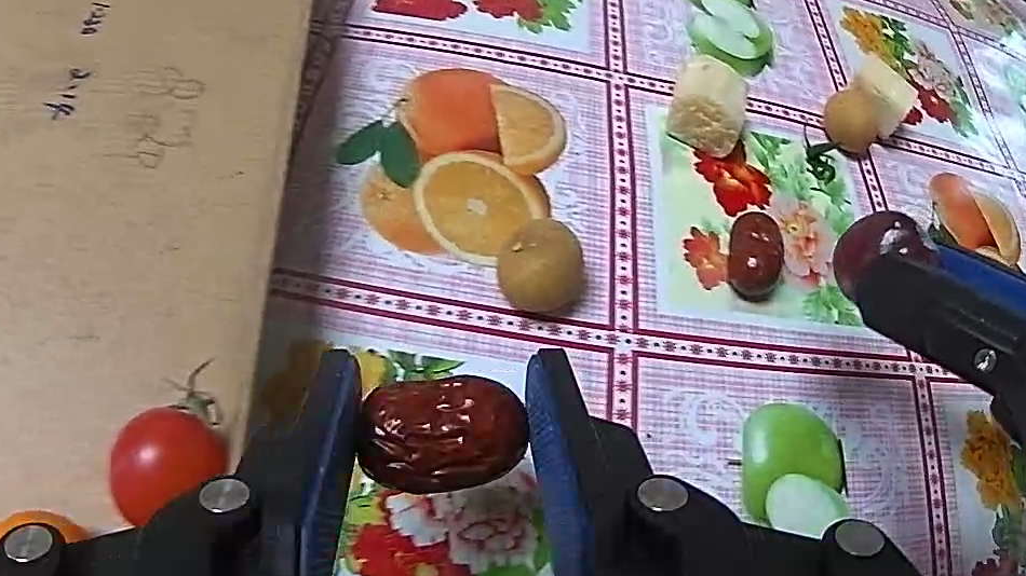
The real-world width of the yellow-brown round fruit is close to 2.8 cm.
As for the wrinkled red date and the cardboard tray, the farther away is the cardboard tray.
The range from the camera to the tomato is 13.5 cm.
